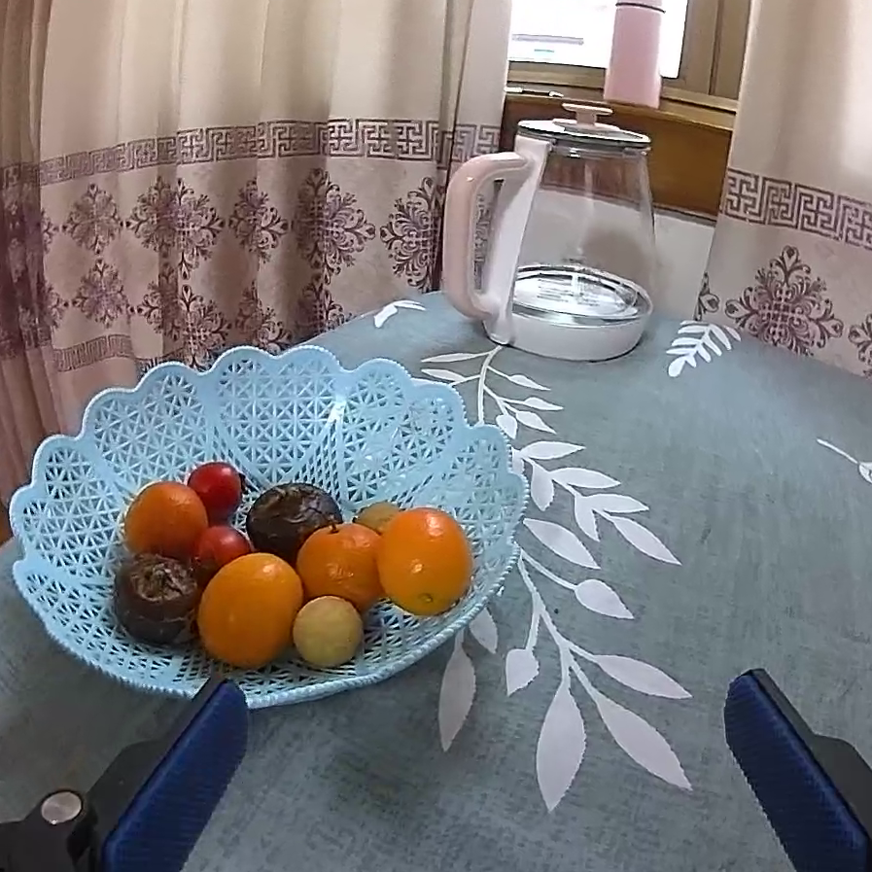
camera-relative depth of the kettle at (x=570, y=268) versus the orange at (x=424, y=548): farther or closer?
Farther
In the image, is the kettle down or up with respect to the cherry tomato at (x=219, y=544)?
Up
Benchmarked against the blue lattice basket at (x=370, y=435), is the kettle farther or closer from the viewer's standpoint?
Farther
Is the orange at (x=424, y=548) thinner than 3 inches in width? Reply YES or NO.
YES
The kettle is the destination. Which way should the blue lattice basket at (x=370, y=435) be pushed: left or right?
Right
